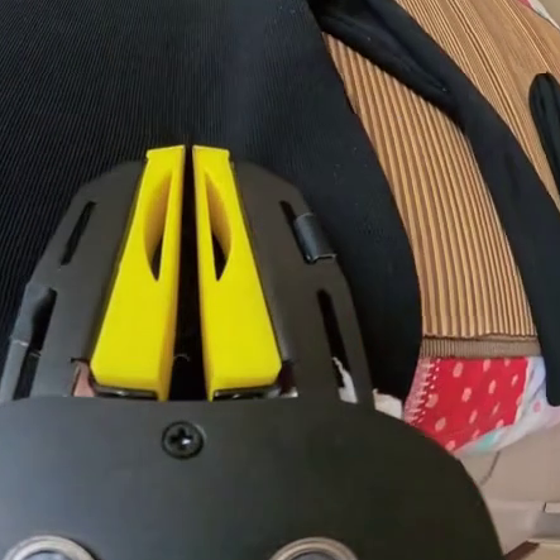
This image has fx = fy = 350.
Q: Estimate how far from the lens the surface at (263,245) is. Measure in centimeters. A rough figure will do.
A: About 9cm.
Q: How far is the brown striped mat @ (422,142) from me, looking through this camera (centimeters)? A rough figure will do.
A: Close to 24cm.
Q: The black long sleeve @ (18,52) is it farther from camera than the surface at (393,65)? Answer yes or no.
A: No.
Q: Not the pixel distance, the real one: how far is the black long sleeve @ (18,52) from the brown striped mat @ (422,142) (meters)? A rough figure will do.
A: Approximately 0.27m.
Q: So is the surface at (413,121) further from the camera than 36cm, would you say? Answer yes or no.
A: No.
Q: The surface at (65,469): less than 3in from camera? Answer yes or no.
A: Yes.
